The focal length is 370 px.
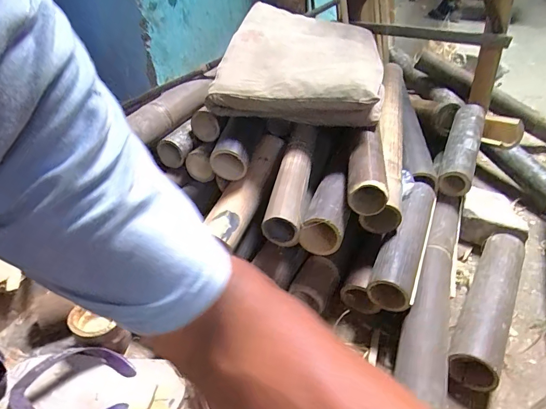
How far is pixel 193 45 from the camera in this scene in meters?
0.85

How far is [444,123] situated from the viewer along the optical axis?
2.992ft

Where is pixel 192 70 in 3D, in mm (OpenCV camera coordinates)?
(-182, -302, 827)

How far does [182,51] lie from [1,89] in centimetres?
73.4

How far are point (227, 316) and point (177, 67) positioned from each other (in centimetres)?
71.0

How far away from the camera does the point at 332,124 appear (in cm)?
63.5

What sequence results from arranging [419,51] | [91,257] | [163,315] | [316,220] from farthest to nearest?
[419,51] > [316,220] > [163,315] > [91,257]

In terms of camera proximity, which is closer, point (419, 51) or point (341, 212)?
point (341, 212)

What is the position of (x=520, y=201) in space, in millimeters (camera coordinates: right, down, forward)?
(539, -7, 799)

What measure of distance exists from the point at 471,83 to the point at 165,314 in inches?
44.54

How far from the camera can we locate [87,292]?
19.5cm

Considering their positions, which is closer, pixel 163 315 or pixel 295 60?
pixel 163 315

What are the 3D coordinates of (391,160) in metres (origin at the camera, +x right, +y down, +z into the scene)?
(0.207, -0.076, 0.640)

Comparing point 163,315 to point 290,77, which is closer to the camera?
point 163,315

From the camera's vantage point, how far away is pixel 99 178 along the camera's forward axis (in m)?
0.18

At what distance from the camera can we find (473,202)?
73.9 centimetres

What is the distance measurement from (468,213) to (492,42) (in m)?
0.47

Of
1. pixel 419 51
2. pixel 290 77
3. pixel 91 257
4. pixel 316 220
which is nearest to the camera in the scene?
pixel 91 257

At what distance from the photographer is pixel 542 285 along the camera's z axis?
0.65 m

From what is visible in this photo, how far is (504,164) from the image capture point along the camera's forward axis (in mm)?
850

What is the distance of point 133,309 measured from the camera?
0.20 m

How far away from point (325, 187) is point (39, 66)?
46.6 cm

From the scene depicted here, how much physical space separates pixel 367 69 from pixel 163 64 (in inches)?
16.67
